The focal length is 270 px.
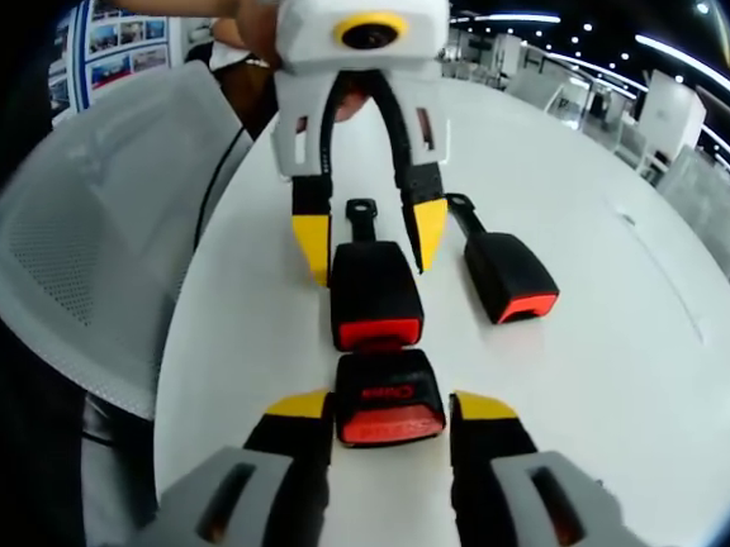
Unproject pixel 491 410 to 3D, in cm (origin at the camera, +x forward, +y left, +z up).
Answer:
(8.3, -4.7, -5.2)

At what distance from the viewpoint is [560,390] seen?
0.127 m

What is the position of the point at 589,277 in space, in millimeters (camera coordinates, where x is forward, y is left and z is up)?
(192, -217, -4)

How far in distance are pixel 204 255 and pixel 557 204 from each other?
40.8cm

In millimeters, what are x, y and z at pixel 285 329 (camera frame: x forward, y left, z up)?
(162, 51, -36)

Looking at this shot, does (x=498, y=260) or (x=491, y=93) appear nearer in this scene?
(x=498, y=260)

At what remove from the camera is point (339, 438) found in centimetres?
10.3

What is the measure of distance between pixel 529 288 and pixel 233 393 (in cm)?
19.1

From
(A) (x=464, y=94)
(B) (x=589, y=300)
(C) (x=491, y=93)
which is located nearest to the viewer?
(B) (x=589, y=300)

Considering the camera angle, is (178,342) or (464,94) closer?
(178,342)

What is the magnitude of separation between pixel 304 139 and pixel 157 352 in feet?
0.603

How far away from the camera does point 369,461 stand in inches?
4.35

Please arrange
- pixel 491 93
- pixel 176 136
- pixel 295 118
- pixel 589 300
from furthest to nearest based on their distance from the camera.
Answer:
pixel 491 93, pixel 176 136, pixel 589 300, pixel 295 118

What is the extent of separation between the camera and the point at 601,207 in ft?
0.964

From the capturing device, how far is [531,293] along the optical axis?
143 mm

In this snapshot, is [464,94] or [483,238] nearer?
[483,238]

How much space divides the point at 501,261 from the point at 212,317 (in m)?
0.204

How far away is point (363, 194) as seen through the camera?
26.6 cm

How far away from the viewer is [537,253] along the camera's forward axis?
211mm

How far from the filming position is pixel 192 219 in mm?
245

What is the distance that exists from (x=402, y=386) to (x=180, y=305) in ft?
0.568

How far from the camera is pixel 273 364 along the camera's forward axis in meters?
0.147

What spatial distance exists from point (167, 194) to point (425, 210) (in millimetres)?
248
